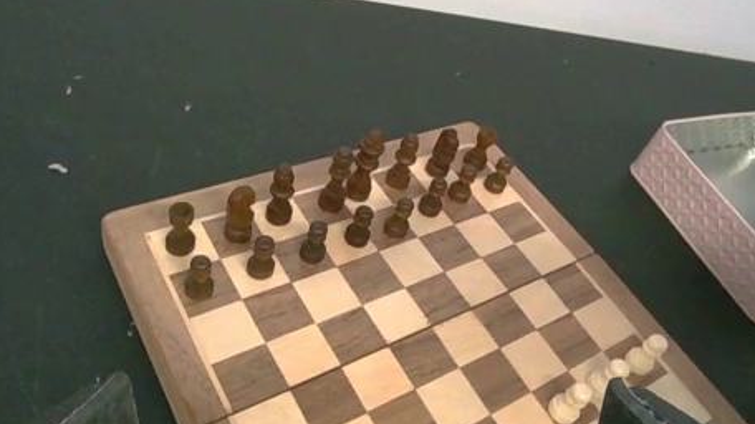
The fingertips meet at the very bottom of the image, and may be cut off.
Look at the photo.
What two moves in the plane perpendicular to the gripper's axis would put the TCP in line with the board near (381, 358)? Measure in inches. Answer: 0.2 inches right / 6.3 inches down.
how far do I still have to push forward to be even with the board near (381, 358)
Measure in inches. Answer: Approx. 8.2 inches.
